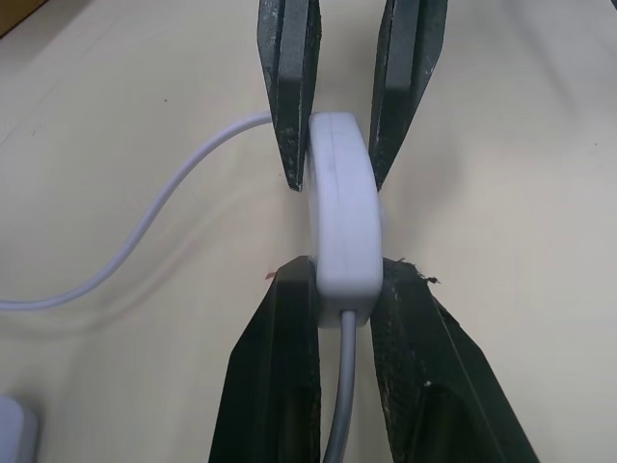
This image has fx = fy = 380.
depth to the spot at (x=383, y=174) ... 99 mm
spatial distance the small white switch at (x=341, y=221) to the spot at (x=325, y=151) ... 20 mm
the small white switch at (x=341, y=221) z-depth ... 79 mm
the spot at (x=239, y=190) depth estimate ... 190 mm
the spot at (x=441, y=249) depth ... 147 mm
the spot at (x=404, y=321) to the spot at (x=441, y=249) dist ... 88 mm
